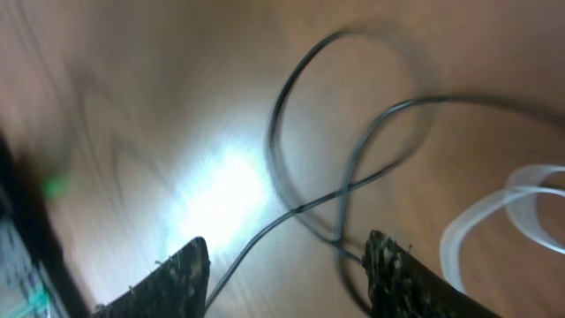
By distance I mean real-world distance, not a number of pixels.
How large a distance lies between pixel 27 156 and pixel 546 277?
21.79 inches

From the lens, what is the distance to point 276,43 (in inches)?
9.99

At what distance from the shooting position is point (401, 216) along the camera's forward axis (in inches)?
9.29

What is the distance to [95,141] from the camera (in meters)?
0.329

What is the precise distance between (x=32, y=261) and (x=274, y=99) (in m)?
0.356

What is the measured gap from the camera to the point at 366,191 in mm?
242

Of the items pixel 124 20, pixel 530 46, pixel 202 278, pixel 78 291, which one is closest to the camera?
pixel 202 278

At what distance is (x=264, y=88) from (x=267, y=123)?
31mm

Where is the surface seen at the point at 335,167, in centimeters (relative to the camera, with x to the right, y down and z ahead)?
(4.8, 0.8, 24.9)

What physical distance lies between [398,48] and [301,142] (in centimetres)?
10.9

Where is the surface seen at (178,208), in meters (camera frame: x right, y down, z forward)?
(-0.107, 0.053, 0.302)

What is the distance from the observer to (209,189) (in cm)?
28.9

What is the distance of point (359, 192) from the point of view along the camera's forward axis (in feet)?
0.802

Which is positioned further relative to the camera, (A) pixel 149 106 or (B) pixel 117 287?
(B) pixel 117 287

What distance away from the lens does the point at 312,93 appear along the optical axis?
0.815ft

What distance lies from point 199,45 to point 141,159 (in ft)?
0.448

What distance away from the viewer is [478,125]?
21.3 centimetres

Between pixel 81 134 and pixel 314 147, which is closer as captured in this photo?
pixel 314 147

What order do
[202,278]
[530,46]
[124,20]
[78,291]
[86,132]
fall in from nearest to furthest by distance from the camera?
[202,278] → [530,46] → [124,20] → [86,132] → [78,291]

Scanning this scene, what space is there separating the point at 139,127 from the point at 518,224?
1.161ft

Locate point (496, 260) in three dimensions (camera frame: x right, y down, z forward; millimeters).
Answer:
(167, 79, 218)

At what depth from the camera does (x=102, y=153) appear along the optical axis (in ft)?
1.073

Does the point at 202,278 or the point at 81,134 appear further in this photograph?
the point at 81,134
